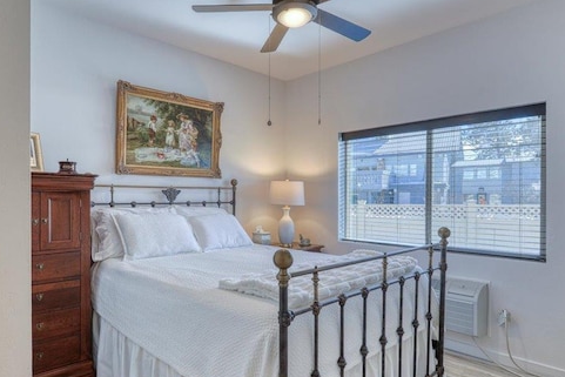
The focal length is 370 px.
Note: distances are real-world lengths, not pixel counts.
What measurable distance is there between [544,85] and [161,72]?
123 inches

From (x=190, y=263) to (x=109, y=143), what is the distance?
141 cm

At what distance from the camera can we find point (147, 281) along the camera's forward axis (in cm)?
204

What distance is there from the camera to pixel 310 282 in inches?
69.9

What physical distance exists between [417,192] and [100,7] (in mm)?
3128

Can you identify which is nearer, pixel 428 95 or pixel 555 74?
pixel 555 74

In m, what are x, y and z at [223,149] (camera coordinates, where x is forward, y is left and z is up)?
(4.01, 0.65, 0.41)

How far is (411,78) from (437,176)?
943mm

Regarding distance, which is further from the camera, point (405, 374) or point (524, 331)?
point (524, 331)

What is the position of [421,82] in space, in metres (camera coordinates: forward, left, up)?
(3.53, -1.24, 0.95)

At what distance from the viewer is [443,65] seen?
3393mm

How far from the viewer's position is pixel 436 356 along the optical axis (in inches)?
95.3

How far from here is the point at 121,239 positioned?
262cm

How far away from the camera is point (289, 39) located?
349 centimetres

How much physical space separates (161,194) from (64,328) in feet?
4.96

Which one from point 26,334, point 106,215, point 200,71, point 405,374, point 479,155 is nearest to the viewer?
point 26,334

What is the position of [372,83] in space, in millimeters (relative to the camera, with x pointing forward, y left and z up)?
(3865, -892, 1037)

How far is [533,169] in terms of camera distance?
296 cm

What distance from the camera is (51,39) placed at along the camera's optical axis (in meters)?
2.80

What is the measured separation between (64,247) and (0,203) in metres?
1.85

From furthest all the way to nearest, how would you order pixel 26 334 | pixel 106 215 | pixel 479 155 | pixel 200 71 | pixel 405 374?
pixel 200 71 → pixel 479 155 → pixel 106 215 → pixel 405 374 → pixel 26 334

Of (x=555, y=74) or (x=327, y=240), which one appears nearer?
(x=555, y=74)

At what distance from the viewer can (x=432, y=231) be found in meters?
3.49
